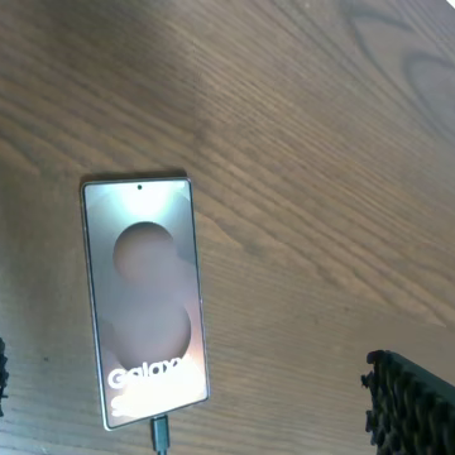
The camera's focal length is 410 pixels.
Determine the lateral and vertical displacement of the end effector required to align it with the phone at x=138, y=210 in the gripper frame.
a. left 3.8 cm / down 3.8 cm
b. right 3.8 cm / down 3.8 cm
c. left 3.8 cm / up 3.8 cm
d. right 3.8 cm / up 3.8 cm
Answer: a
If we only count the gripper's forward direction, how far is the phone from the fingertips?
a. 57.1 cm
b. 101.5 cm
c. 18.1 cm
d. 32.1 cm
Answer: c
